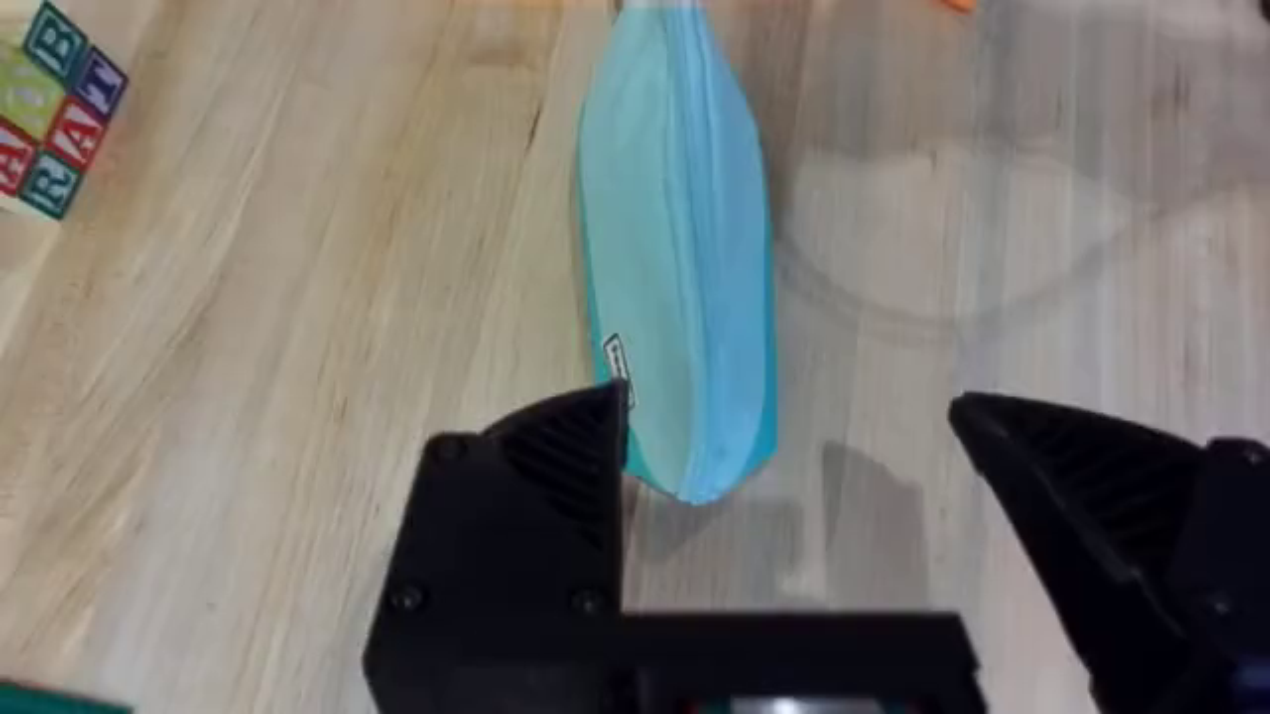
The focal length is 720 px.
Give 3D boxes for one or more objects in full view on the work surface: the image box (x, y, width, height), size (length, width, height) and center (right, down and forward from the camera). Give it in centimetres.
light blue pencil case: [577, 6, 199, 498], [19.7, 7.6, 9.3], [1.7, -4.0, 31.7] cm
green object: [20, 149, 61, 71], [2.7, 0.8, 2.2], [-29.2, -8.6, 36.1] cm

